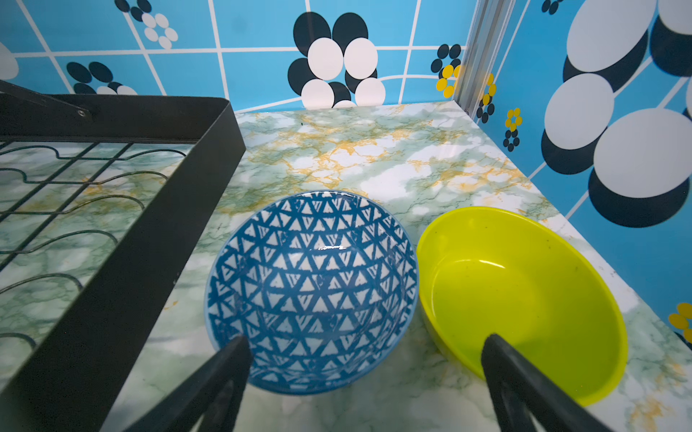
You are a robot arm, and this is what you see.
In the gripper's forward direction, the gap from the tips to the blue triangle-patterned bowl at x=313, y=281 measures 8 cm.
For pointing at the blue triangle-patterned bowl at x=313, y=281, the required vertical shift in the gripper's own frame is down.
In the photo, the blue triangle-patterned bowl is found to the left of the gripper.
